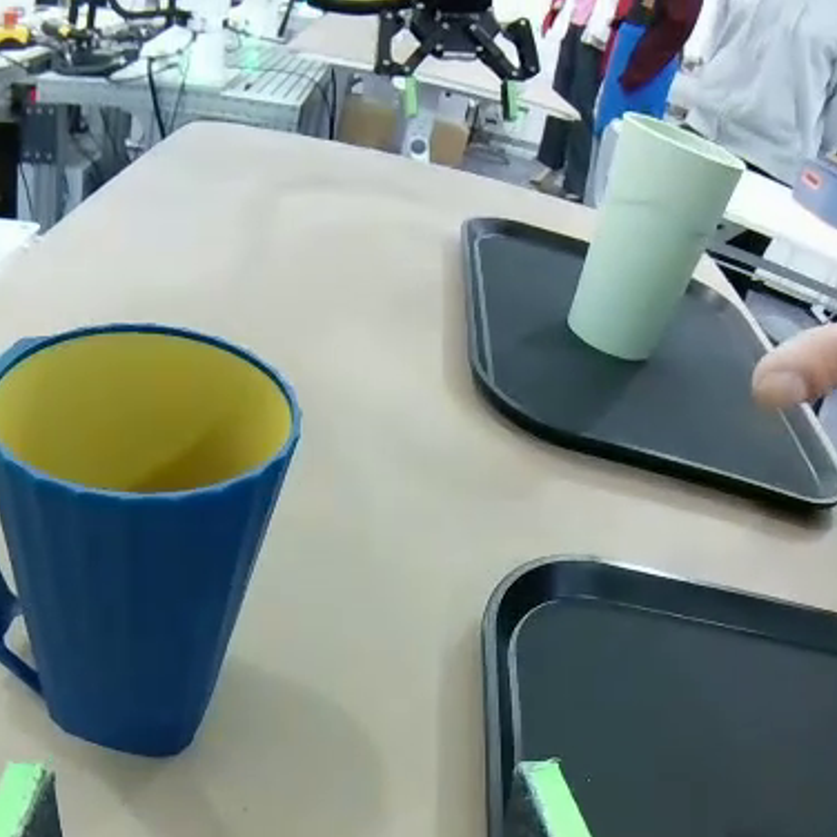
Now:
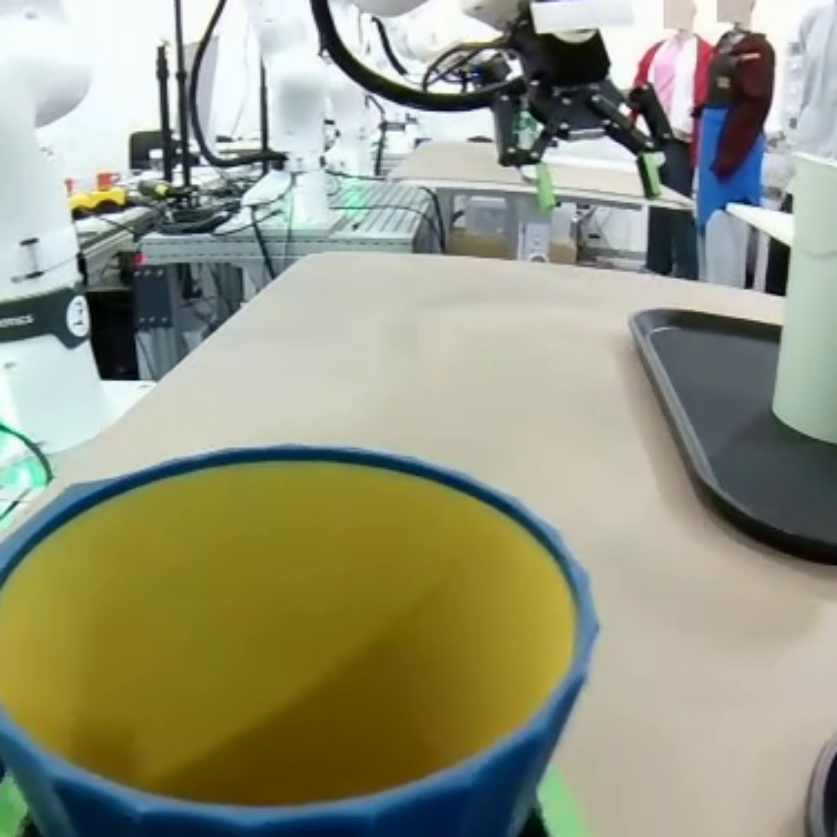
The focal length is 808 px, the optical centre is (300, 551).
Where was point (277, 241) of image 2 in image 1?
[169, 92]
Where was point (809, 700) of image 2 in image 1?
[517, 545]
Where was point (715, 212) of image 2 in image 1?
[614, 119]
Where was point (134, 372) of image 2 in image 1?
[13, 204]
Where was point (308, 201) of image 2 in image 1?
[205, 59]
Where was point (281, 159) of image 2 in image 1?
[186, 16]
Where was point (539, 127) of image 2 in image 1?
[416, 45]
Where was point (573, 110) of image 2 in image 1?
[450, 34]
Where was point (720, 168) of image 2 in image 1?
[627, 81]
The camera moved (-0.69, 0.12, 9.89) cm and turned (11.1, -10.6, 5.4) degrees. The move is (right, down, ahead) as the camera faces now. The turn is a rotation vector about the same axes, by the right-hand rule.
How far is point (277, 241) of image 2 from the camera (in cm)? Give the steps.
Match in image 1: (169, 92)
Lens distortion: too large to triangulate
Depth ≈ 160.0 cm
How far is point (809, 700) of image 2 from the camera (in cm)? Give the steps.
Match in image 1: (517, 545)
Lens distortion: too large to triangulate
Depth ≈ 23.5 cm
